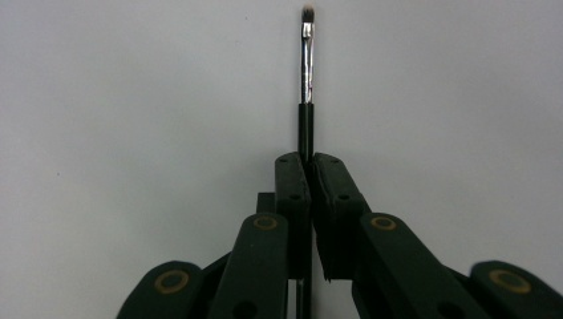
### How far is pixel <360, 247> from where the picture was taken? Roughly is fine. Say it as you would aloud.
Seventy-one millimetres.

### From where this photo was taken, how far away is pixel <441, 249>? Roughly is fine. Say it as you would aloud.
One hundred eleven millimetres.

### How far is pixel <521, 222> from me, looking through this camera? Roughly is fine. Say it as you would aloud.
One hundred eleven millimetres.

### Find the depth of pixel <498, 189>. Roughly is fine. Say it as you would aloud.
One hundred eleven millimetres.

